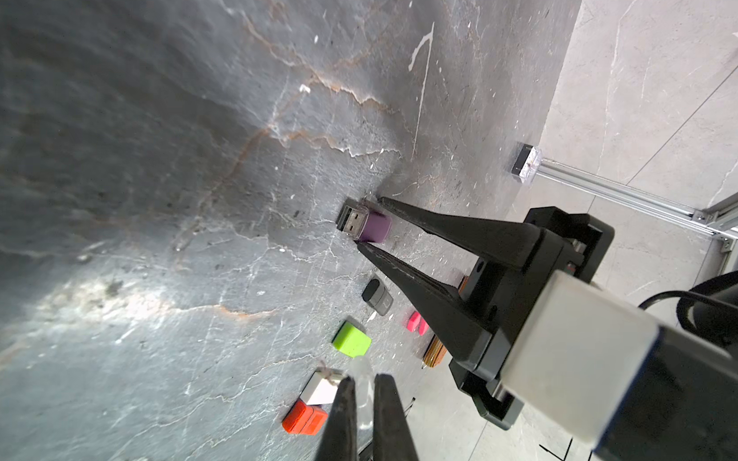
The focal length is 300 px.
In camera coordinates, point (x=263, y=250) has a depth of 4.5 inches.
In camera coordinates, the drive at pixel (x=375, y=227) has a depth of 6.6 inches.
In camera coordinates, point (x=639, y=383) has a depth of 2.5 inches.
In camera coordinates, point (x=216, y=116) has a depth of 3.1 inches.
